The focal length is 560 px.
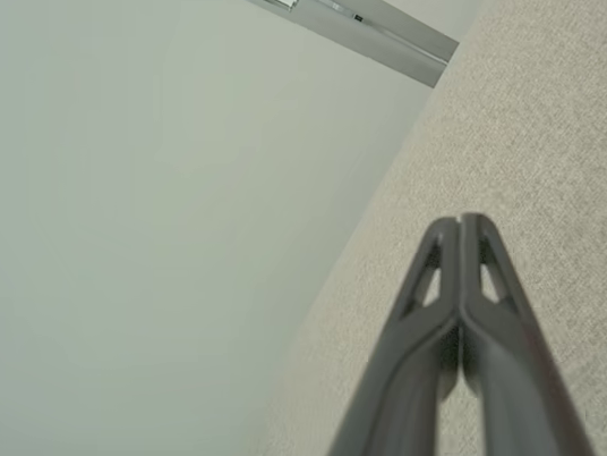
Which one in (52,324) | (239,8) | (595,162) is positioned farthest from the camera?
(52,324)

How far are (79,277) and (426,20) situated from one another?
0.622 m

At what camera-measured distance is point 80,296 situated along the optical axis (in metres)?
0.942

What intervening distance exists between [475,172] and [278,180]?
1.822ft

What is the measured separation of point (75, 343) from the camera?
0.992 metres

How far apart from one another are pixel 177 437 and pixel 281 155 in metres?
0.597

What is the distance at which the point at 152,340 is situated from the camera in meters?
0.992

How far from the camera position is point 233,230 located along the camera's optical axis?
0.878 meters

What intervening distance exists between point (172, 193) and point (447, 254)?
0.784 m

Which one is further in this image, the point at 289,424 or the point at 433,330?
the point at 289,424

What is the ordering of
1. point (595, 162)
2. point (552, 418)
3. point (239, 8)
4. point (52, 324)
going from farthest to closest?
point (52, 324) > point (239, 8) > point (595, 162) > point (552, 418)

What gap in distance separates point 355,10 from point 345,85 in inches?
3.89

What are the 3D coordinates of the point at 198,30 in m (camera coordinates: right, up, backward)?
(-0.124, 0.243, -0.722)

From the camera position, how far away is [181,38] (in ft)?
2.390

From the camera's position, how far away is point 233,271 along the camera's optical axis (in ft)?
3.009

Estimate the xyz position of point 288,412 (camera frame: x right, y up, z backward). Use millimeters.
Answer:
(-9, -149, -482)

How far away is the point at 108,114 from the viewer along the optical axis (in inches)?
30.89

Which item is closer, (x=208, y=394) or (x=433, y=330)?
(x=433, y=330)

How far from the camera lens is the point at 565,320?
192mm

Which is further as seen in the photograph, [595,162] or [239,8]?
[239,8]

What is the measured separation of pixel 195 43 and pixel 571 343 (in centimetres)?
64.9

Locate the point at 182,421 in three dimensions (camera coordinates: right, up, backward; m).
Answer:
(-0.202, -0.340, -1.094)

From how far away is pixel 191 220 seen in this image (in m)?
0.869
